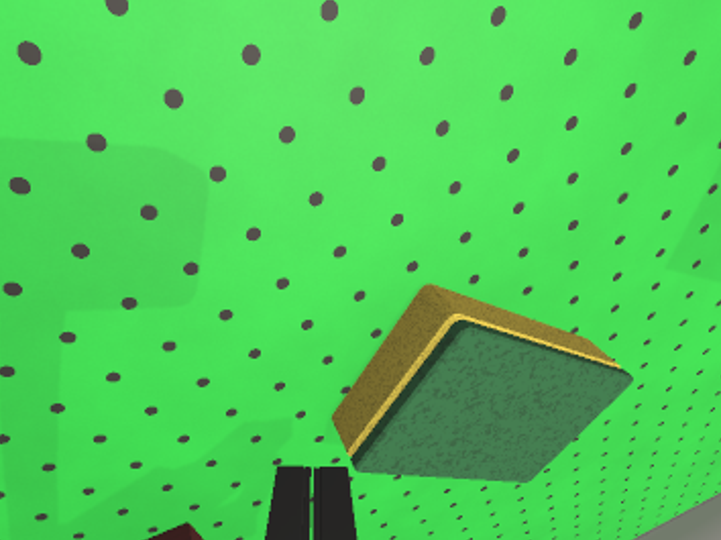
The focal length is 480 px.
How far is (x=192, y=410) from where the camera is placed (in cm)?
16.0

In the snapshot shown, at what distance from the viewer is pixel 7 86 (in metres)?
0.095

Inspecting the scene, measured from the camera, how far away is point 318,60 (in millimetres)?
119

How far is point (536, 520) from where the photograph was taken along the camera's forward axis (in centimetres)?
34.0

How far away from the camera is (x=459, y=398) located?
16.8 cm

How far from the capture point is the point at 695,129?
0.184 meters

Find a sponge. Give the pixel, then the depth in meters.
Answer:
(473, 394), 0.170 meters

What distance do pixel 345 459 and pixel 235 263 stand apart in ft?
0.389

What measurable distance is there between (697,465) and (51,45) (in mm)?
484

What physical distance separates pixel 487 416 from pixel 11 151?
16.9 cm

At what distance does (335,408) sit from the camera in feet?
0.621

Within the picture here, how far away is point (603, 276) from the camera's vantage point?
210 millimetres

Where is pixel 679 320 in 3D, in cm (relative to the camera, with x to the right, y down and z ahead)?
(15.4, 2.8, 25.5)

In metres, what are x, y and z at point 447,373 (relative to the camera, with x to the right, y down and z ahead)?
(0.027, 0.035, 0.158)
